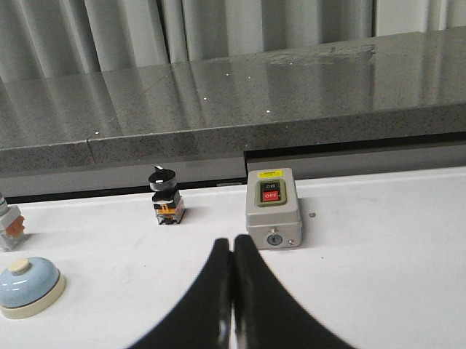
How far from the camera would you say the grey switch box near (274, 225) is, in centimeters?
Approximately 38.2 cm.

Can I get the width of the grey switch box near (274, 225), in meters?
Somewhere near 0.055 m.

